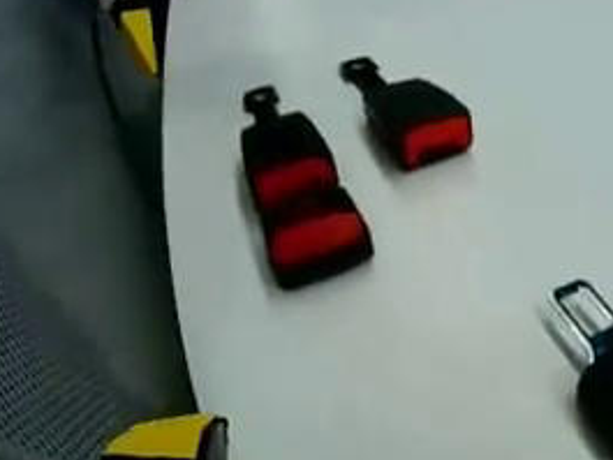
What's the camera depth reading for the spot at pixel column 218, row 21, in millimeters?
roughly 560 millimetres
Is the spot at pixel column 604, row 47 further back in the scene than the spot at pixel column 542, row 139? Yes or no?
yes
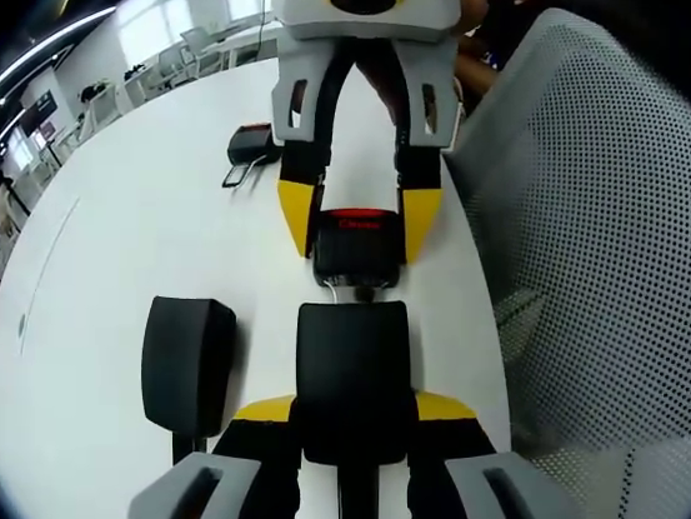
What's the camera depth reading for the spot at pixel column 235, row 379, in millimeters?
roughly 130 millimetres
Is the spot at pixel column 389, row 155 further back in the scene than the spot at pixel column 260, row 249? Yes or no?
yes
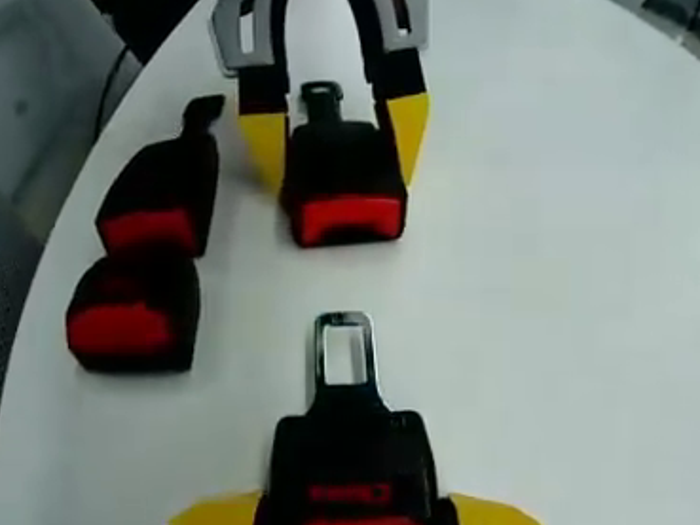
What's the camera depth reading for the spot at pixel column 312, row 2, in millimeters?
roughly 452 millimetres
